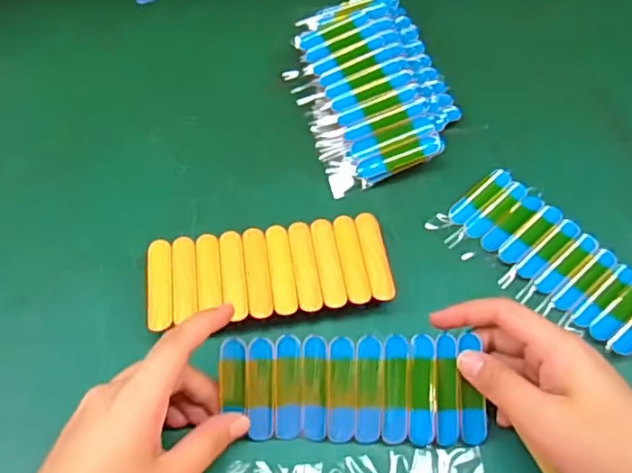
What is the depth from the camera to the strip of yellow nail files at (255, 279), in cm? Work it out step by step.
Edges: (145, 290), (389, 258)
Actual span parallel to the image plane ≈ 16.1 cm
Span in the image = sqrt((389 - 145)^2 + (290 - 258)^2) = 246 px
Focal length ≈ 640 px
Distance = focal length * actual span / span in the image = 640 * 16.1 / 246 = 41.9 cm
